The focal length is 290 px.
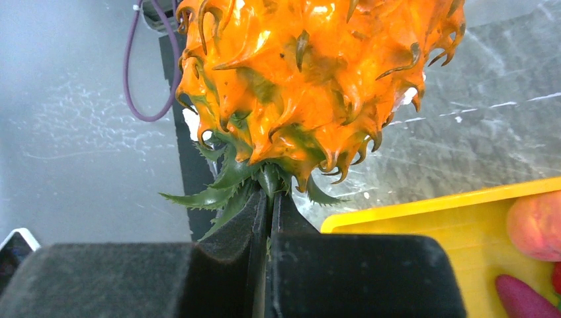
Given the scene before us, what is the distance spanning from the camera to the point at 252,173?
0.398 ft

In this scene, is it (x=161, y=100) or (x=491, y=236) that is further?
(x=161, y=100)

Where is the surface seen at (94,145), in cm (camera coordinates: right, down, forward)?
(-30.4, -1.9, 45.4)

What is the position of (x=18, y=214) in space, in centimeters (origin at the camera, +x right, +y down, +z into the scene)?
(-45.8, 9.8, 48.7)

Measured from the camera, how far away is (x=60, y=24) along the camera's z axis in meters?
0.47

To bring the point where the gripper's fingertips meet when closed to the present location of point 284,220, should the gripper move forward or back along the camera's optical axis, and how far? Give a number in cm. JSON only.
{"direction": "back", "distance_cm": 5.4}

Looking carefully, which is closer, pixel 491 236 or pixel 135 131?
pixel 491 236

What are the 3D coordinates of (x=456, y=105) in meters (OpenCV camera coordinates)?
(0.206, -0.063, 0.344)

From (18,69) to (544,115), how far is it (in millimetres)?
784

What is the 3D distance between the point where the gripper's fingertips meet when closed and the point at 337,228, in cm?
21.4

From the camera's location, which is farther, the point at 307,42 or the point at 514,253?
the point at 514,253

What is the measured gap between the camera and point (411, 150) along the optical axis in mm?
354

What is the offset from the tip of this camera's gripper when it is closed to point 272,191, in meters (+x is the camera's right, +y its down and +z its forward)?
(0.000, -0.004, -0.026)

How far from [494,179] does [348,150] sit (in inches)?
13.00

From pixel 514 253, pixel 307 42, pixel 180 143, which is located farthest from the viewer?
pixel 180 143

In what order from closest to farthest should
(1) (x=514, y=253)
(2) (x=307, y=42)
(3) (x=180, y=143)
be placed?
(2) (x=307, y=42)
(1) (x=514, y=253)
(3) (x=180, y=143)

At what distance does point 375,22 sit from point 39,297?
0.265 feet

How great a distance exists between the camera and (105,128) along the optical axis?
1.475ft

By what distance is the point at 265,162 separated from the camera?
117 mm

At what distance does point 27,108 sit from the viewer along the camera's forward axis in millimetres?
486

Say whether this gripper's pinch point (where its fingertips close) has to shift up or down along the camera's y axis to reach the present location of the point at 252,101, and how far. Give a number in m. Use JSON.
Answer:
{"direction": "up", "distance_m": 0.036}

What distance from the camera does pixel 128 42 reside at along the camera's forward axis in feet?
1.44

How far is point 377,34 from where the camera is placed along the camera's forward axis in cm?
7.3

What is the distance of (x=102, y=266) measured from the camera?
3.2 centimetres

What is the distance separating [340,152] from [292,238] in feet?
0.20

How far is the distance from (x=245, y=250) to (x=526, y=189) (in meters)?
0.32

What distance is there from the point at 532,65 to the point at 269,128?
1.270ft
